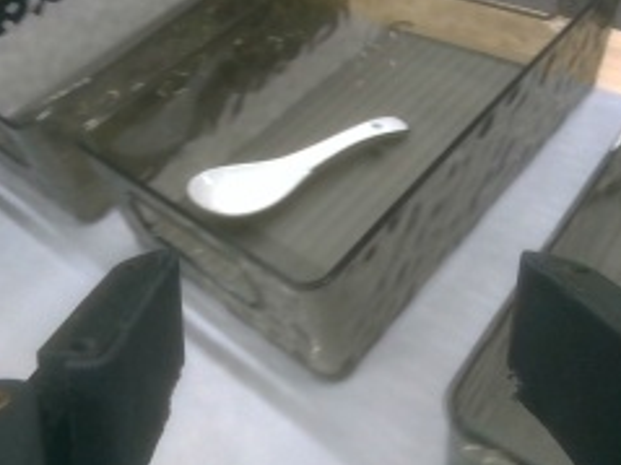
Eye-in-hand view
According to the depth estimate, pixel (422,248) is twenty-five centimetres from the camera.
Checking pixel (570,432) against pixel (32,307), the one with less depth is pixel (570,432).
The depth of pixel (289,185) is thirty-one centimetres.
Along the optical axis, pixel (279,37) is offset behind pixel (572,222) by fourteen centimetres.
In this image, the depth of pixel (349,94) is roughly thirty-seven centimetres.
